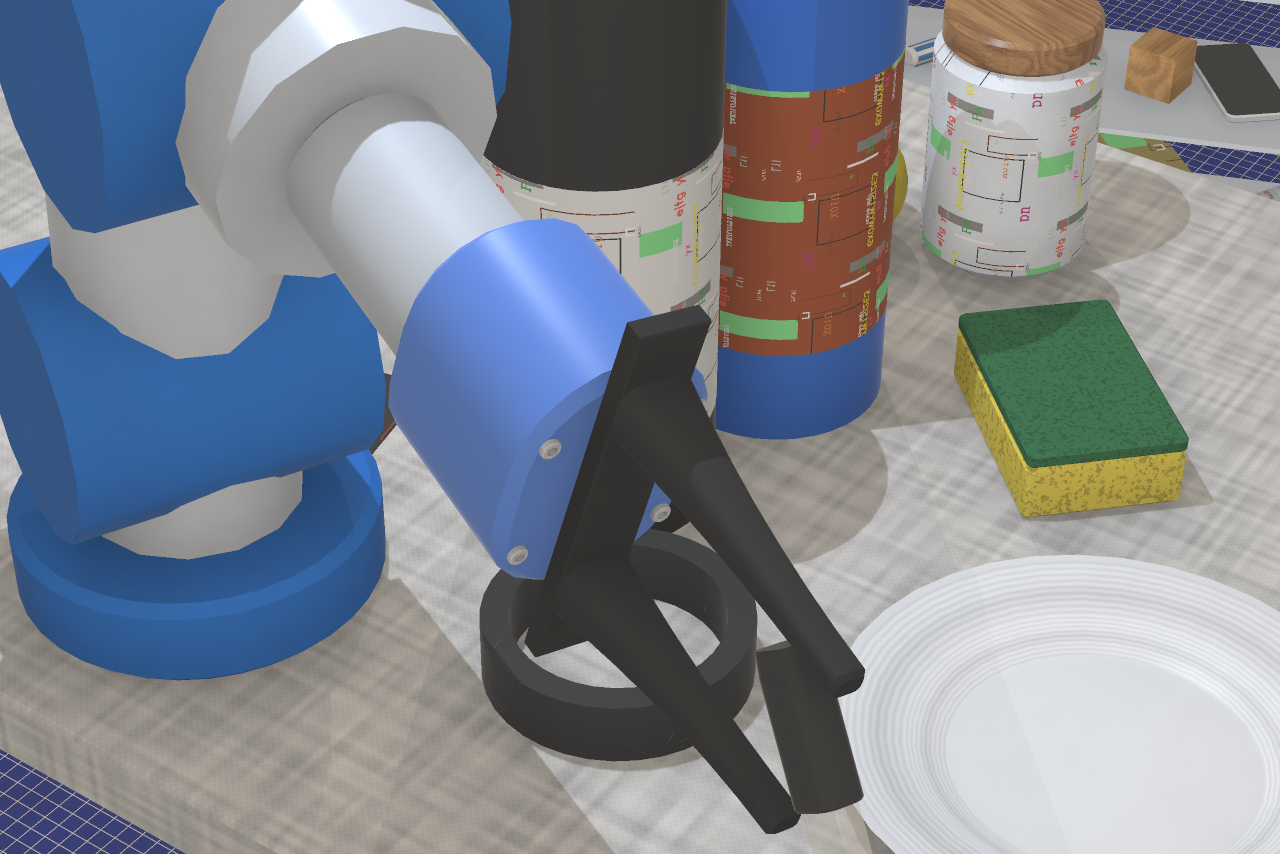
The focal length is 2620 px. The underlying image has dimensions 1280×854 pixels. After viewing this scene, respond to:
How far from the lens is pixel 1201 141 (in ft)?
8.22

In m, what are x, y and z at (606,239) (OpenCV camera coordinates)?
(-0.011, -0.064, 0.890)

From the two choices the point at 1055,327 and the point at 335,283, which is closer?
the point at 335,283

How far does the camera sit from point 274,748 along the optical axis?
0.89 metres

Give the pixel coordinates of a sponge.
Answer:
[1069, 408]

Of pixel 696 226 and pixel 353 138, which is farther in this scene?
pixel 696 226

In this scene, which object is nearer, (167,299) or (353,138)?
(353,138)

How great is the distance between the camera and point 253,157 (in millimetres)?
629

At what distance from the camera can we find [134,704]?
90.3 centimetres

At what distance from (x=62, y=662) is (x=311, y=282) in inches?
6.55

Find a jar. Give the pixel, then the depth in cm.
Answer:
(1013, 134), 106.7 cm

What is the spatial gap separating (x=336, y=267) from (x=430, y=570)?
0.34m

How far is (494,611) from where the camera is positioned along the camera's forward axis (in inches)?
35.67

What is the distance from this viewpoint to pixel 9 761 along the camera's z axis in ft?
6.72

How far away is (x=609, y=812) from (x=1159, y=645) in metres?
0.21

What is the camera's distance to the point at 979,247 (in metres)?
1.10

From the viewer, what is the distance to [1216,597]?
927 mm

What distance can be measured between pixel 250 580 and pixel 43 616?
3.07 inches

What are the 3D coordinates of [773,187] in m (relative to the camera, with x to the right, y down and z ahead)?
(0.049, -0.087, 0.957)
